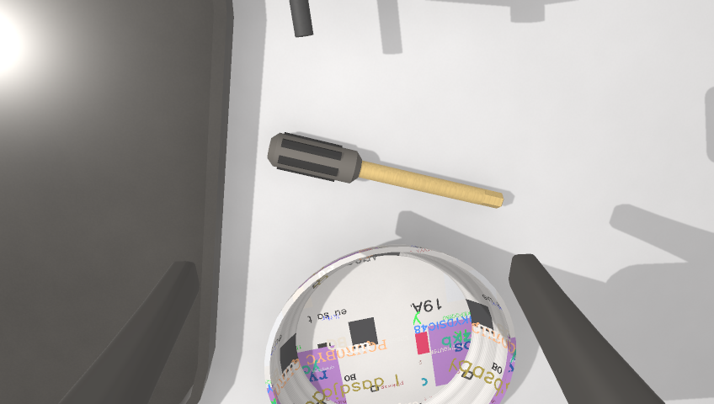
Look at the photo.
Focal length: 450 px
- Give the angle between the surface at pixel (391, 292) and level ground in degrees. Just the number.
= 0
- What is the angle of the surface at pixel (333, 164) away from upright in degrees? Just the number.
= 82
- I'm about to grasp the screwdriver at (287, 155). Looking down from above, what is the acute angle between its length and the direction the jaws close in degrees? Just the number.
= 15
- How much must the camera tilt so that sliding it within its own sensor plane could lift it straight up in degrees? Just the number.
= 74
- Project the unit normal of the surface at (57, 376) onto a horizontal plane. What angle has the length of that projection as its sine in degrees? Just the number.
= 0
